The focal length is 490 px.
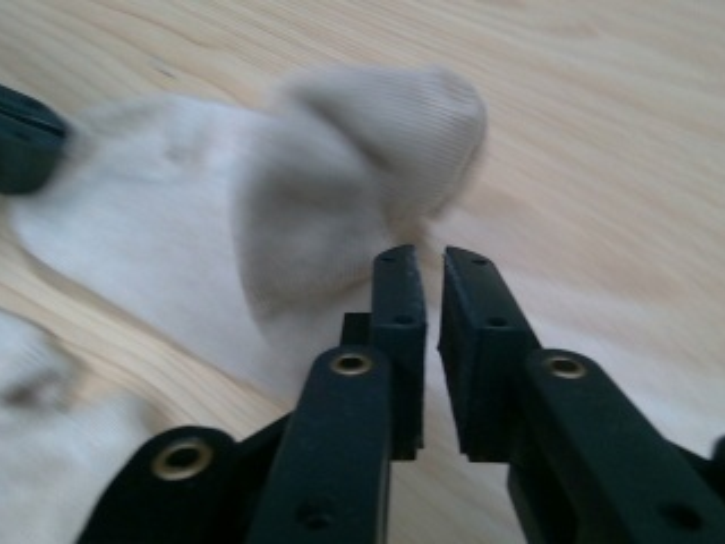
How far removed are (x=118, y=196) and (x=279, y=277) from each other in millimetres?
58

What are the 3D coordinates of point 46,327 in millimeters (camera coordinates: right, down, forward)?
(-86, 15, 138)

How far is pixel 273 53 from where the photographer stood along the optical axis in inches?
7.56

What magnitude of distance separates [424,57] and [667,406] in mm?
145

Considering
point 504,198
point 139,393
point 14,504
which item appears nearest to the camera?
point 14,504

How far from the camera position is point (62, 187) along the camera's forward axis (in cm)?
15.2

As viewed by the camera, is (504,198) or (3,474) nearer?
(3,474)

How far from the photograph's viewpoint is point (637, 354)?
12.5cm

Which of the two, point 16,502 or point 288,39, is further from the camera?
point 288,39

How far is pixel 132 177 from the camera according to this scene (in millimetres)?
153

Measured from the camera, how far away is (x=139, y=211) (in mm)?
144

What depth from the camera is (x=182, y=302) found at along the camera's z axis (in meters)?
0.127

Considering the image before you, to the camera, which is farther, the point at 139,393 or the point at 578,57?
the point at 578,57

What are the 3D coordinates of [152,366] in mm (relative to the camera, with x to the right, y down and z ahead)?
(-54, 24, 130)

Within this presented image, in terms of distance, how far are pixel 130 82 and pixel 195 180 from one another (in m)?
0.065

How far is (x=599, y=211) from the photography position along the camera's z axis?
0.487ft

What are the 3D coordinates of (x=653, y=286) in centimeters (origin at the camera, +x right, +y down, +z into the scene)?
(8.3, 0.4, 13.5)

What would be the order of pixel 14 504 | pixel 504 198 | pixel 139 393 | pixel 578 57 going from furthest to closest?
pixel 578 57 > pixel 504 198 > pixel 139 393 > pixel 14 504

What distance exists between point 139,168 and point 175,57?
0.204 ft

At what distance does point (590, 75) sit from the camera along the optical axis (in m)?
0.179

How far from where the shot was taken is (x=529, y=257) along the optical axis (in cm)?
14.1

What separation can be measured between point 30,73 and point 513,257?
18.9 centimetres
